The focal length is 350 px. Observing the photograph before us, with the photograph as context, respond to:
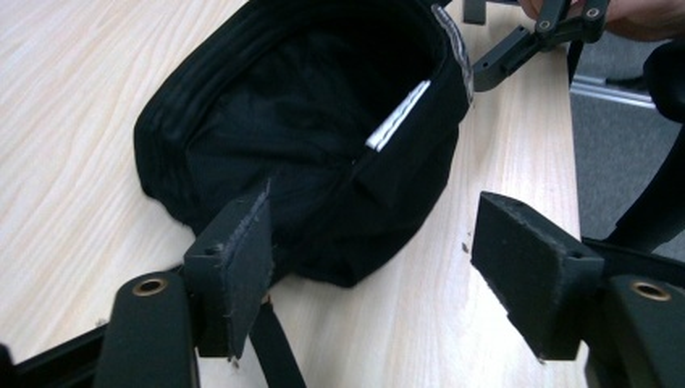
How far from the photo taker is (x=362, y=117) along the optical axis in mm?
247

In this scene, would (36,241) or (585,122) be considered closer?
(36,241)

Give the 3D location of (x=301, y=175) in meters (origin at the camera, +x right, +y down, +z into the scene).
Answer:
(-0.027, -0.013, 0.232)

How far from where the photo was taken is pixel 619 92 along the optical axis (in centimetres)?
123.1

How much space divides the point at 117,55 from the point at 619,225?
62.0cm

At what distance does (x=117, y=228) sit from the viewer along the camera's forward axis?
0.226 m

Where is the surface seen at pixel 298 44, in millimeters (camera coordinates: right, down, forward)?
(-31, -103, 241)

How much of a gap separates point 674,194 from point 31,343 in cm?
56.7

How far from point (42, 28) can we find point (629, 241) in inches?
28.18

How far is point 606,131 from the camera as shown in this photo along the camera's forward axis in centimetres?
114.5

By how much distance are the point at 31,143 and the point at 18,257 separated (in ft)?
0.319

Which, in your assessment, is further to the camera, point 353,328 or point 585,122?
point 585,122

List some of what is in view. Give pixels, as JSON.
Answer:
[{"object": "white label", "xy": [399, 117]}]

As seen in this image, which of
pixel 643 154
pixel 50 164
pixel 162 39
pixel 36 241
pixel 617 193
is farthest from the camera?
pixel 643 154

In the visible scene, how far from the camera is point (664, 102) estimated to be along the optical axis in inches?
11.06

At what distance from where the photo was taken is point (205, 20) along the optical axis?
338 mm

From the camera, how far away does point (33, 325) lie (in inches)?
7.76

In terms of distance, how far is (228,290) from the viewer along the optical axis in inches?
2.76
